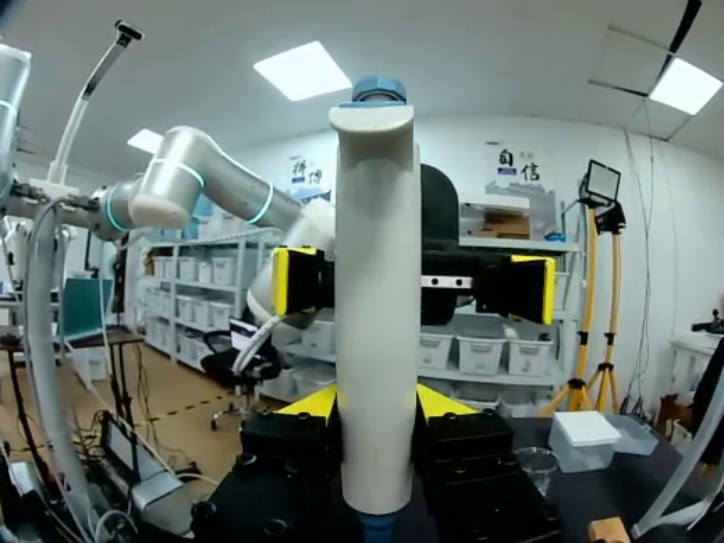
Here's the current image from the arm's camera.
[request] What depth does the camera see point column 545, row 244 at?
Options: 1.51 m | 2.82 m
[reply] 1.51 m
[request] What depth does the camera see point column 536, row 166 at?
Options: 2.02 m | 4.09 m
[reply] 2.02 m
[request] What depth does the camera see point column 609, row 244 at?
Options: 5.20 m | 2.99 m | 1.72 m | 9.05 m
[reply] 1.72 m
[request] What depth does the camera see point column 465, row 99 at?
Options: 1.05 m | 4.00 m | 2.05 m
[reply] 2.05 m
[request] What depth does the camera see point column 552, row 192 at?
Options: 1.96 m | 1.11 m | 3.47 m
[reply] 1.96 m
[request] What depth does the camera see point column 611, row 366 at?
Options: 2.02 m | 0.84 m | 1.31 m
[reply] 1.31 m
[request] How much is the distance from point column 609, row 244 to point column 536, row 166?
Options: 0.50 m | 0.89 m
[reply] 0.89 m
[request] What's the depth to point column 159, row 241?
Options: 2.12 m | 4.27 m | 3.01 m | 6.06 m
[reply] 3.01 m
